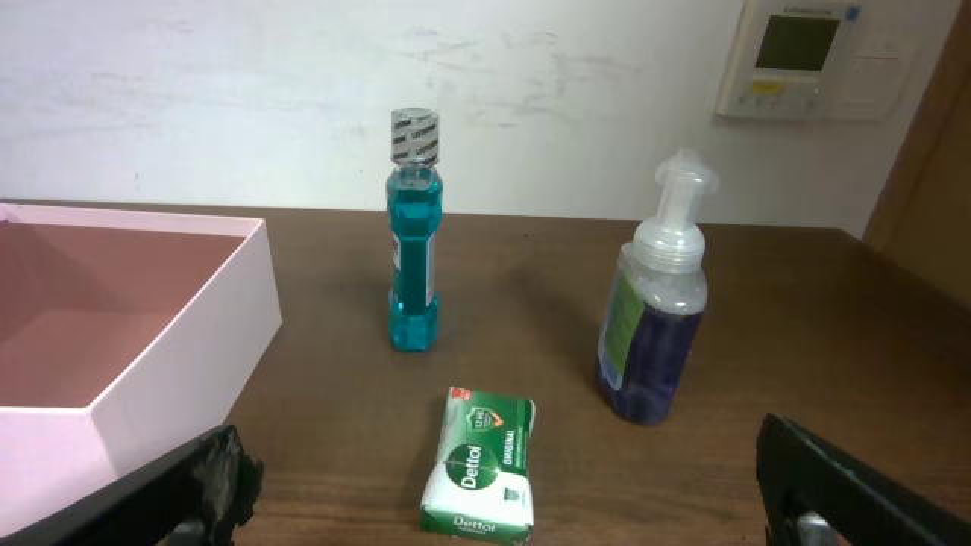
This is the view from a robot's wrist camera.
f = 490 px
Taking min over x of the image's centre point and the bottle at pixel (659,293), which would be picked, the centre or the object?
the centre
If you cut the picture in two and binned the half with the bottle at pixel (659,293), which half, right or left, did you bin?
right
